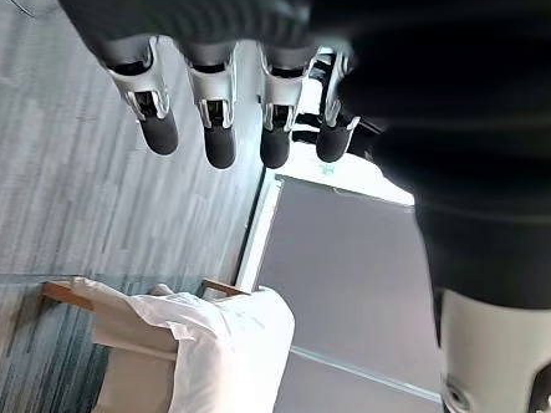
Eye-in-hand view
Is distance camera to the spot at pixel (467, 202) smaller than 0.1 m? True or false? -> true
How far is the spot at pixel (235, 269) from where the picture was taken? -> 2.199 m
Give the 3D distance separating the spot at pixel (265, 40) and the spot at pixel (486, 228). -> 0.060 m
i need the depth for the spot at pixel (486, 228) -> 0.073 m
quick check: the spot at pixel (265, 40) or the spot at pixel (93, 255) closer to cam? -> the spot at pixel (265, 40)
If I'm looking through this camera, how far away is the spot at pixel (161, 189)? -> 1.378 m
